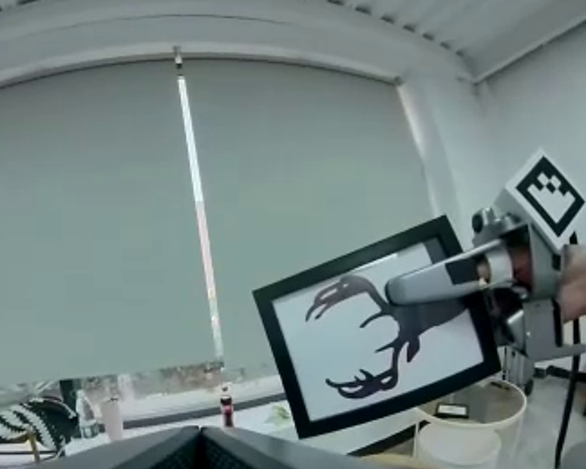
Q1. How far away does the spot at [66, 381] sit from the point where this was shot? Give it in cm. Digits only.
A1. 90.3

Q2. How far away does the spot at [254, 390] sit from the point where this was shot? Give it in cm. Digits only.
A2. 144.0

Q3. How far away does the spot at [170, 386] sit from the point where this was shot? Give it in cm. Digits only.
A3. 127.0

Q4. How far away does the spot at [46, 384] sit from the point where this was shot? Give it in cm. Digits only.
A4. 85.5

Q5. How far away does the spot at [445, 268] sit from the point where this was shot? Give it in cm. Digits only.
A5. 21.8

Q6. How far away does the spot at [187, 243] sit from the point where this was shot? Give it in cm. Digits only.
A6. 130.2

